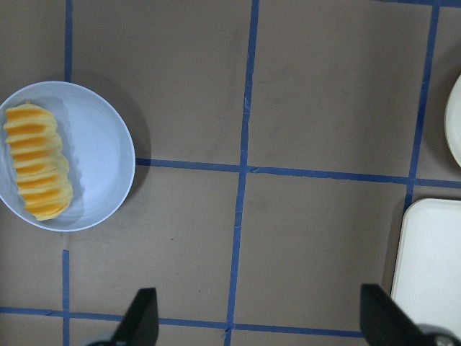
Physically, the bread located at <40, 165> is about 0.153 m in length.
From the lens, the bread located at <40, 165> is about 0.428 m away.
